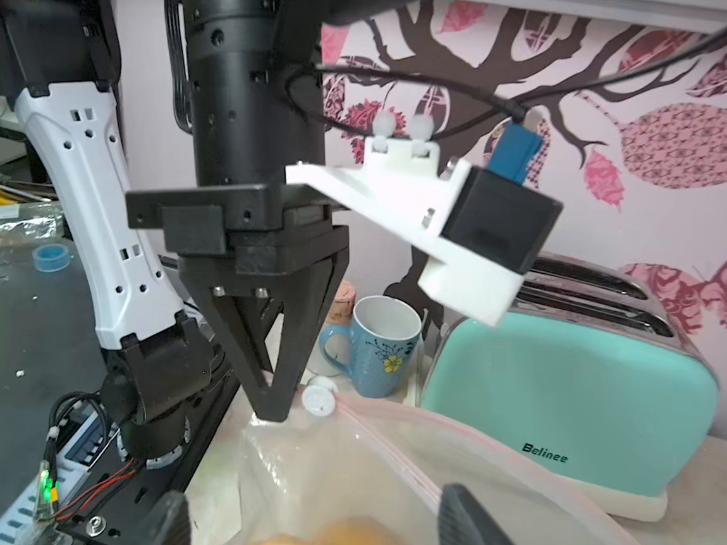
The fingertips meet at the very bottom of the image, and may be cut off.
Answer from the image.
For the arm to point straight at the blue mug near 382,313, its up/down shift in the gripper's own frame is 19.5 cm down.
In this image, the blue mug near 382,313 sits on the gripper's right.
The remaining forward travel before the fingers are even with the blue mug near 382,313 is 39.6 cm.
